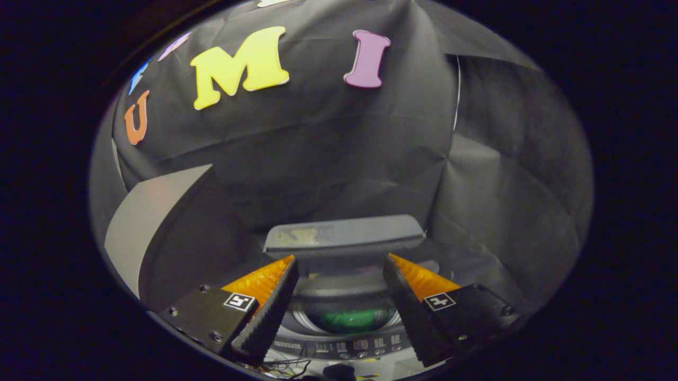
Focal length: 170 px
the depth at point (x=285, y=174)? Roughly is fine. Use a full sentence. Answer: In this image, the depth of point (x=285, y=174) is roughly 64cm.
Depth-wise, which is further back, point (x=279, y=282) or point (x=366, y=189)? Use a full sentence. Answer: Between point (x=366, y=189) and point (x=279, y=282), the one that lies farther from the camera is point (x=366, y=189).
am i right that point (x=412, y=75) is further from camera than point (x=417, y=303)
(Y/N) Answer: Y
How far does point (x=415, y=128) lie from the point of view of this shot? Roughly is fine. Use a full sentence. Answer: From the lens, point (x=415, y=128) is about 57cm away.
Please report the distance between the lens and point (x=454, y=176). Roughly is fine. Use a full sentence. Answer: By my estimate, point (x=454, y=176) is 57cm from the camera.
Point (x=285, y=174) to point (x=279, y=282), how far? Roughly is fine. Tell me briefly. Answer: Straight-line distance, point (x=285, y=174) to point (x=279, y=282): 60cm.
